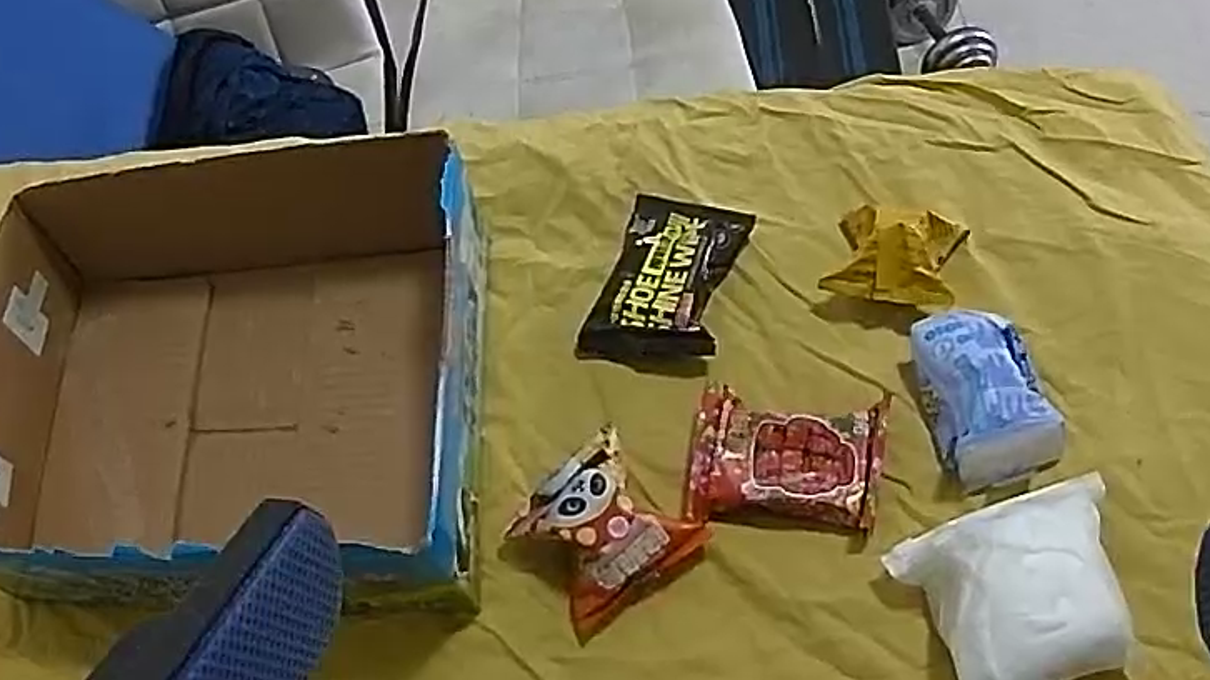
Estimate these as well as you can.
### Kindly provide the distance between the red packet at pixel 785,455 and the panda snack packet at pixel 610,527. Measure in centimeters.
Roughly 10.8 cm.

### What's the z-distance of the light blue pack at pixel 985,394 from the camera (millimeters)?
Roughly 573 mm.

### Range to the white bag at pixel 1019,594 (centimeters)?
Roughly 50.2 cm.

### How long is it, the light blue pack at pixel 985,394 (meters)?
Roughly 0.110 m.

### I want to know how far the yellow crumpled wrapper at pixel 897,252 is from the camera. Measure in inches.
Roughly 25.2 in.

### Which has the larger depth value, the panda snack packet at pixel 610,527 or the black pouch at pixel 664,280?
The black pouch.

